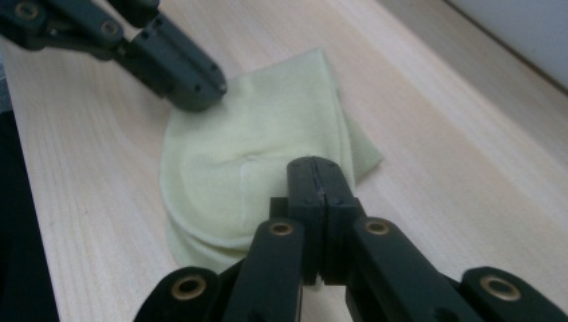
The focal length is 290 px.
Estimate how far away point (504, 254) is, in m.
0.12
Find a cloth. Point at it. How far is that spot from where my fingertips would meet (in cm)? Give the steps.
Where the fingertips would meet: pixel (306, 178), depth ≈ 11.2 cm
Cloth: pixel (276, 122), depth ≈ 13.9 cm
Forward = object depth - fingertip depth = 13.9 - 11.2 = 2.7 cm
Right of the fingertips ≈ -1.2 cm
Down from the fingertips ≈ -2.5 cm
Distance = √(forward² + right² + down²) = √(2.7² + (-1.2)² + (-2.5)²) = 3.9 cm
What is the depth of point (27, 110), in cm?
16.1
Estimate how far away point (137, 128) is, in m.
0.15
